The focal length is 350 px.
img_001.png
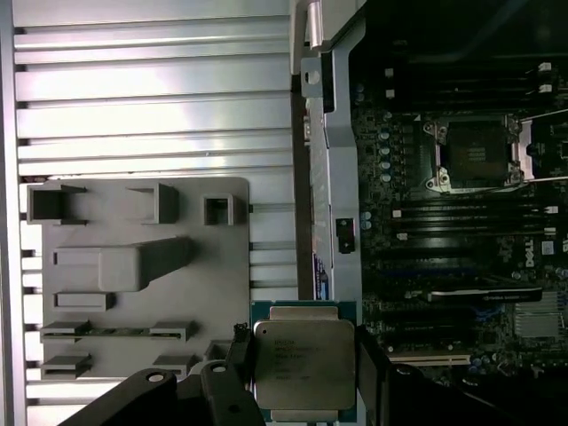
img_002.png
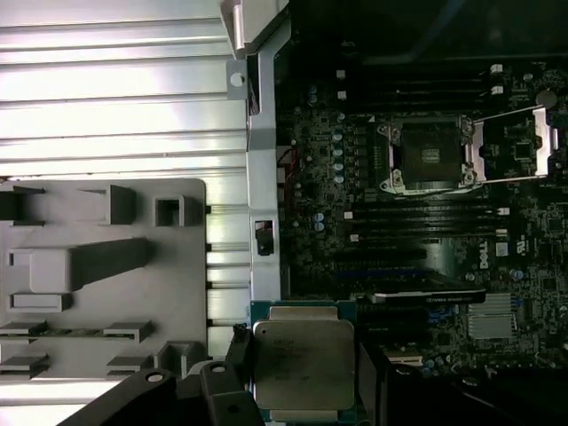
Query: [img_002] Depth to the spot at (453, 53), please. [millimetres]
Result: 329
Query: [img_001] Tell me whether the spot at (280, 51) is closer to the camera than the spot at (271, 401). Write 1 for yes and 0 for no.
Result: 0
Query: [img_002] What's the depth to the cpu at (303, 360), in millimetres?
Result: 145
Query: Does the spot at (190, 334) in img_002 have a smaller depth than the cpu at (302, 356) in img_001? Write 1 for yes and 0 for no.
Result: 0
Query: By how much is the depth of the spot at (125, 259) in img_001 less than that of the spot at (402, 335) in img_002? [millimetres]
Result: 120
